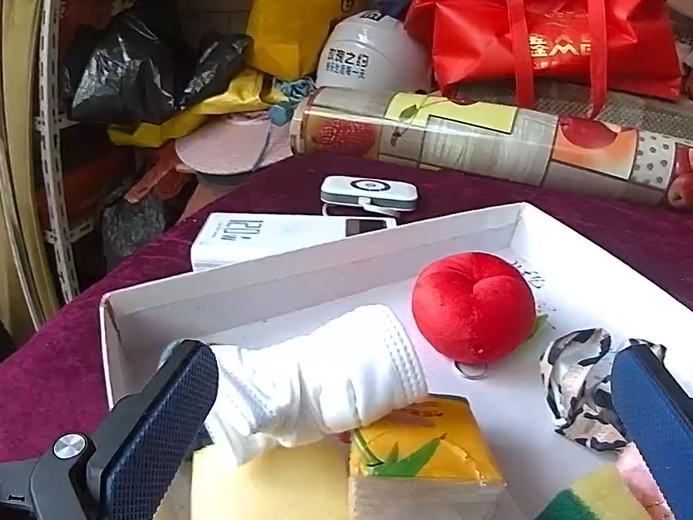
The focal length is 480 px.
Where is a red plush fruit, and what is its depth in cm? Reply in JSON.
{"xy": [471, 305], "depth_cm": 23.4}
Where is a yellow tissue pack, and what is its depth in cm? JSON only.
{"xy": [420, 466], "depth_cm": 14.2}
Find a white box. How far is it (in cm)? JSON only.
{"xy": [258, 236], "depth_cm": 32.0}
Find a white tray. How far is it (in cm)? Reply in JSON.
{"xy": [295, 263], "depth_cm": 26.3}
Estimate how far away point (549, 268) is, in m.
0.340
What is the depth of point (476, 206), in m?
0.500
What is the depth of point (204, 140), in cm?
80.9
